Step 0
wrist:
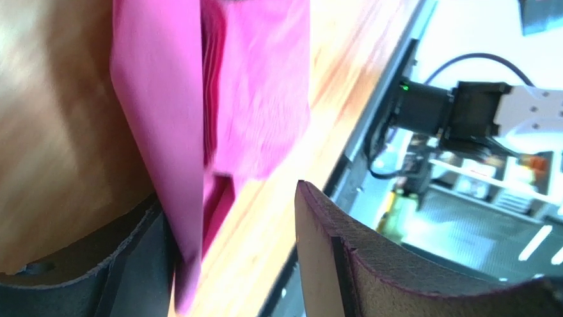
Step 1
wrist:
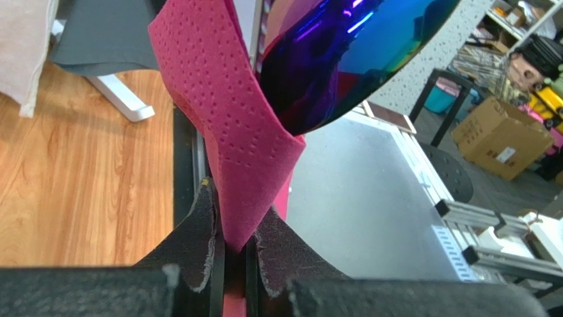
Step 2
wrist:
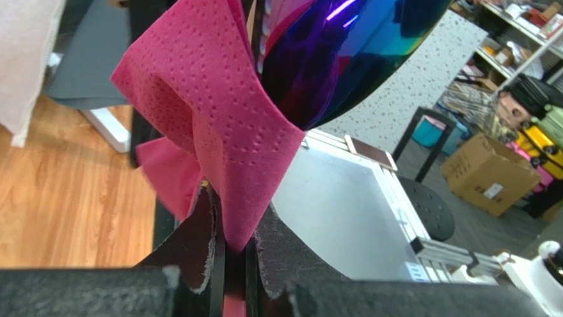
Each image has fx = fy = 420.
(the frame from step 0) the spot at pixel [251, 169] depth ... 18 centimetres
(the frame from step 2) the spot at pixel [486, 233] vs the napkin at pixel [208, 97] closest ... the napkin at pixel [208, 97]
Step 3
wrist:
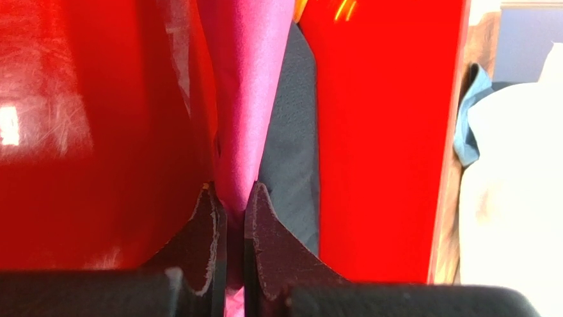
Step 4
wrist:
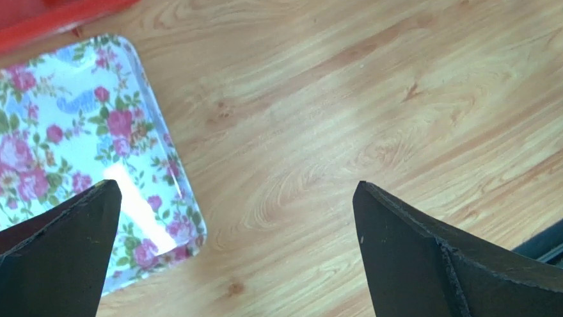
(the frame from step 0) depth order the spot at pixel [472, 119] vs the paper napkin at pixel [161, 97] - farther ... the spot at pixel [472, 119]
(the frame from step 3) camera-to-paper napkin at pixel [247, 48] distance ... 10 centimetres
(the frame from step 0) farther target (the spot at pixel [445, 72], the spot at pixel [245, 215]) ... the spot at pixel [445, 72]
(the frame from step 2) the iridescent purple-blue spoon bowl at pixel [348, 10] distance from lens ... 8 centimetres
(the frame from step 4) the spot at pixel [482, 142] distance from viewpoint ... 46 centimetres
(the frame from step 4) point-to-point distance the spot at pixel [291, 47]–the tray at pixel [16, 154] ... 27 centimetres
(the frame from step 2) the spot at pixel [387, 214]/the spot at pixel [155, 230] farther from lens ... the spot at pixel [387, 214]
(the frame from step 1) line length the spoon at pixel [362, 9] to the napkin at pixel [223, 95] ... 3 centimetres
